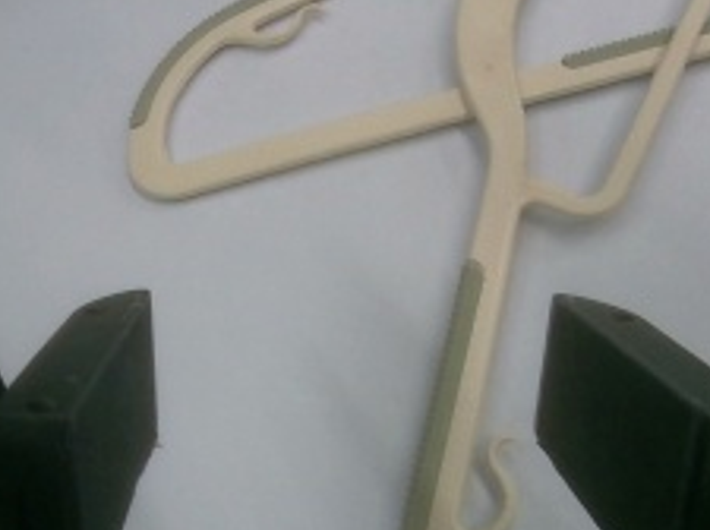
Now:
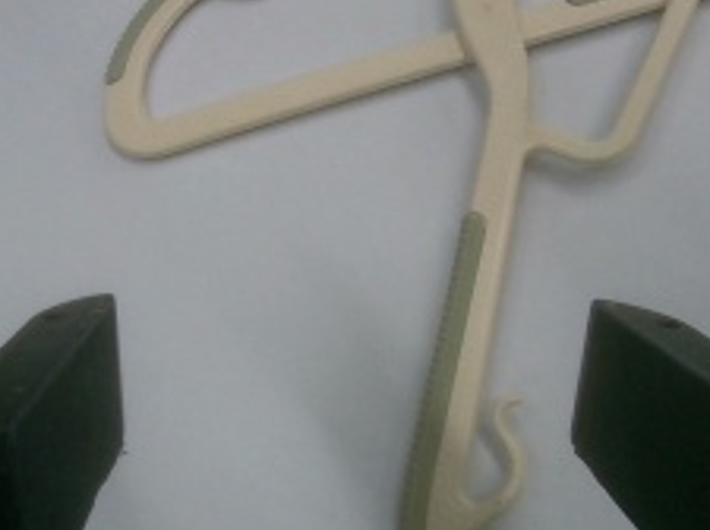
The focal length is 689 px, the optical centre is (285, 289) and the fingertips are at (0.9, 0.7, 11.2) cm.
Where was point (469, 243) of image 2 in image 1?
[467, 292]
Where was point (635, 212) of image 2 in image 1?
[624, 264]
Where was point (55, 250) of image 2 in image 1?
[79, 284]
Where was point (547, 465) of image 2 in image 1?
[536, 499]
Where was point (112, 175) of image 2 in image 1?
[133, 214]
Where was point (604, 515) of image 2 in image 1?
out of view
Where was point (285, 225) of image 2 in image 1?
[296, 267]
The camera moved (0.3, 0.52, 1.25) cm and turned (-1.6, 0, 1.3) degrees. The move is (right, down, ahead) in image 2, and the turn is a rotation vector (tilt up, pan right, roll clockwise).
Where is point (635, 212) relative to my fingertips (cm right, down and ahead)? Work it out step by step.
Match in image 1: (624, 264)
Lens distortion: small
Without the rotation = (624, 264) rotated by (1.6, 0, -1.3) degrees = (624, 237)
Shift in y = 237 - 212 = 25 px
Pixels from centre = 237 - 289 = -52 px
Depth = (focal length * move down - pixels from centre * move ahead) / shift = (689 * 0.52 - (-52) * 1.25) / 25 = (358.28 - (-65)) / 25 = 423.28 / 25 = 16.9 cm
Right of the camera = (x - centre x) * depth / focal length = (635 - 285) * 16.9 / 689 = 8.6 cm
Down from the camera = (y - centre y) * depth / focal length = (212 - 289) * 16.9 / 689 = -1.9 cm
Offset = (right, down, depth) - fingertips = (8.6, -1.9, 16.9) - (0.9, 0.7, 11.2) = (7.7, -2.6, 5.7) cm
Between the fingers? no
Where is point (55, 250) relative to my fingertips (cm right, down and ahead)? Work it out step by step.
Match in image 1: (79, 284)
Lens distortion: small
Without the rotation = (79, 284) rotated by (1.6, 0, -1.3) degrees = (79, 269)
Shift in x = 79 - 55 = 24 px
Pixels from centre = 79 - 285 = -206 px
Depth = (focal length * move right - pixels from centre * move ahead) / shift = (689 * 0.3 - (-206) * 1.25) / 24 = (206.7 - (-257.5)) / 24 = 464.2 / 24 = 19.3 cm
Right of the camera = (x - centre x) * depth / focal length = (55 - 285) * 19.3 / 689 = -6.4 cm
Down from the camera = (y - centre y) * depth / focal length = (250 - 289) * 19.3 / 689 = -1.1 cm
Offset = (right, down, depth) - fingertips = (-6.4, -1.1, 19.3) - (0.9, 0.7, 11.2) = (-7.3, -1.8, 8.1) cm
Between the fingers? no
